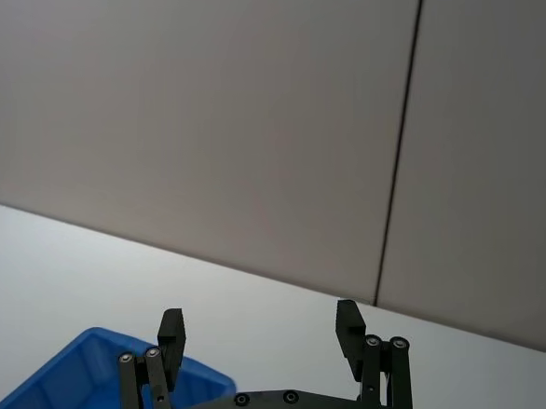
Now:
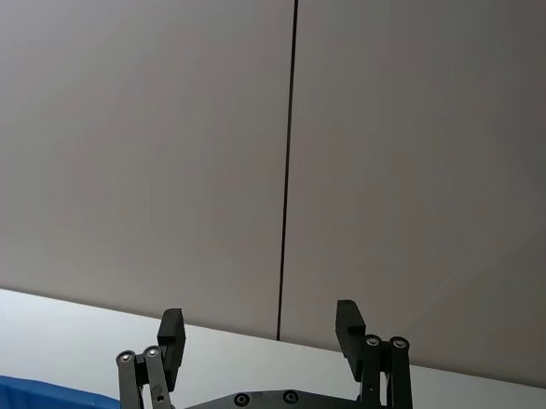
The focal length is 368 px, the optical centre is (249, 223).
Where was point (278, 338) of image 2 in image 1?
[374, 303]
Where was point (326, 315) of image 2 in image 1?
[436, 283]
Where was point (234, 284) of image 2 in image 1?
[328, 242]
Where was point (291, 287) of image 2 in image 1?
[395, 249]
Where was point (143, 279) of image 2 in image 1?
[230, 232]
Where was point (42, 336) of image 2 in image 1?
[136, 283]
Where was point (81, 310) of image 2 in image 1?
[171, 259]
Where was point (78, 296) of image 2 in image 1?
[167, 244]
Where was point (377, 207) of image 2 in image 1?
[525, 158]
